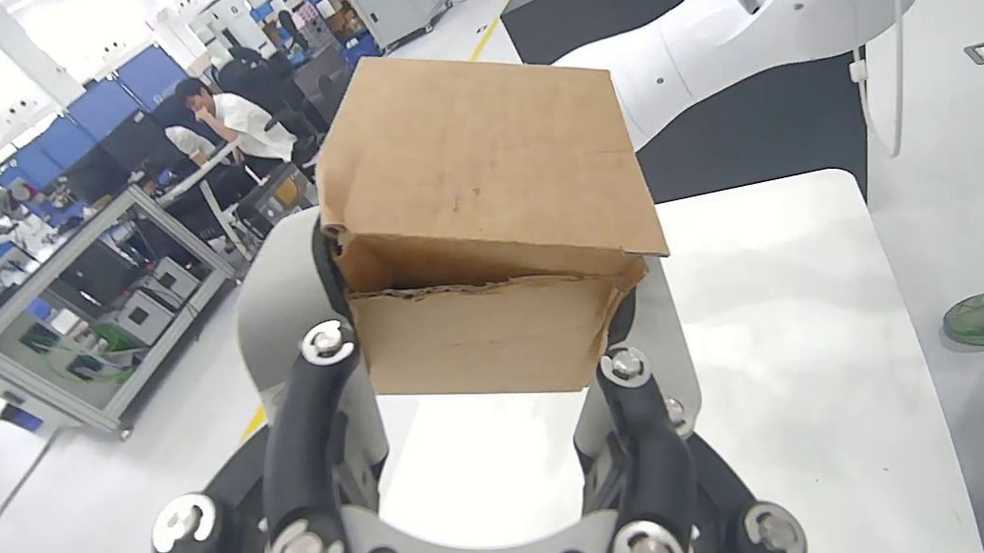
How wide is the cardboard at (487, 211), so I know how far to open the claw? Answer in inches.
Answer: About 2.9in, judging by the image.
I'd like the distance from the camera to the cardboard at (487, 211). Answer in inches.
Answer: The depth is 4.0in.
